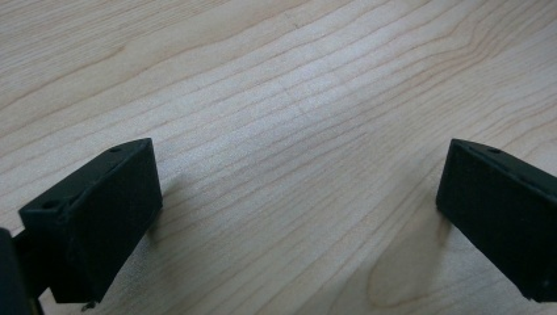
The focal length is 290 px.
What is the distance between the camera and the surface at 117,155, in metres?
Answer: 0.071 metres
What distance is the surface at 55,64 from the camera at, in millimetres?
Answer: 116 millimetres
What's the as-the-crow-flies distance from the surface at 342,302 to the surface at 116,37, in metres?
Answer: 0.136 metres
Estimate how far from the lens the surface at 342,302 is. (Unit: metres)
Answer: 0.086 metres
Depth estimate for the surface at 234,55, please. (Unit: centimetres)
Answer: 11.9 centimetres
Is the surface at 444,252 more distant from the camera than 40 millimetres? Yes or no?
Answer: yes
